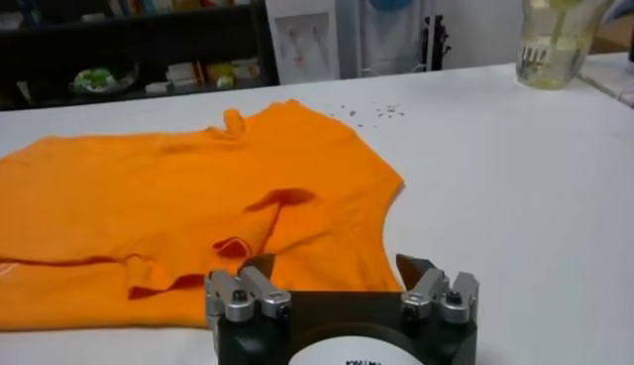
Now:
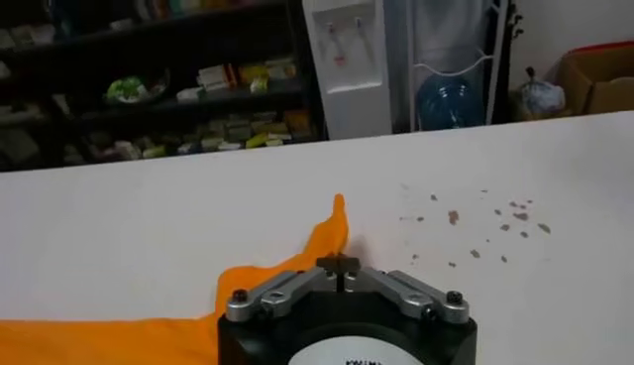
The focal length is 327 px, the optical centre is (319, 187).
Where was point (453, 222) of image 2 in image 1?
[351, 116]
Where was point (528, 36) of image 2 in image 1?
[455, 52]
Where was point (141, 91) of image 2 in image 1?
[110, 81]
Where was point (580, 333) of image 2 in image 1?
[403, 149]
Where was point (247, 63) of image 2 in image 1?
[215, 62]
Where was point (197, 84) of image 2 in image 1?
[166, 79]
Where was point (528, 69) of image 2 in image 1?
hidden
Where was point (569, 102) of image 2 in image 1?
hidden
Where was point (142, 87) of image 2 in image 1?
[111, 78]
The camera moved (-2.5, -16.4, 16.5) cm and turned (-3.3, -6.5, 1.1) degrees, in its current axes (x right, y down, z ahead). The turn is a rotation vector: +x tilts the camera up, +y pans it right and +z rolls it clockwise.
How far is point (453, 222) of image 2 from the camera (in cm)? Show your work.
Same point in image 1: (351, 116)
Lens distortion: small
Corrected for the turn = (351, 116) rotated by (3.3, 6.5, -1.1) degrees = (388, 94)
Shift in y = 94 − 222 = -128 px
Pixels from centre = 94 − 187 = -93 px
Depth = (focal length × move down − pixels from centre × move ahead) ÷ shift = (327 × (-16.4) − (-93) × 16.5) ÷ (-128) = (-5362.8 − (-1534.5)) ÷ (-128) = -3828.3 ÷ (-128) = 29.9 cm
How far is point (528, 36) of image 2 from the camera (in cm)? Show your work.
Same point in image 1: (455, 52)
Lens distortion: small
Corrected for the turn = (455, 52) rotated by (3.3, 6.5, -1.1) degrees = (502, 18)
Shift in x = 502 − 528 = -26 px
Pixels from centre = 502 − 319 = 183 px
Depth = (focal length × move right − pixels from centre × move ahead) ÷ shift = (327 × (-2.5) − 183 × 16.5) ÷ (-26) = (-817.5 − 3019.5) ÷ (-26) = -3837 ÷ (-26) = 147.6 cm
